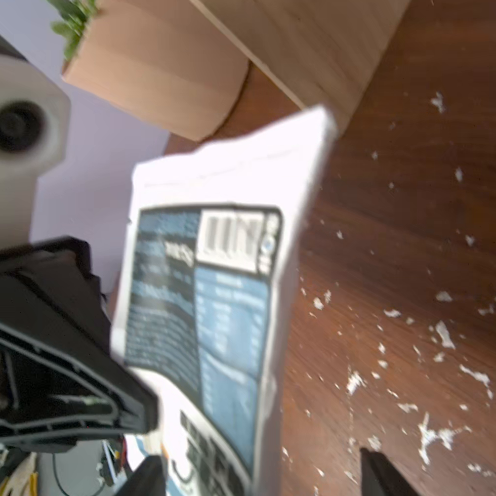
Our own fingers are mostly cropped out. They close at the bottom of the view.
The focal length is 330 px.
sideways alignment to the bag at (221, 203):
Left: 0.7 centimetres.
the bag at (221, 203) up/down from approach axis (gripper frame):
Up: 6.6 centimetres.
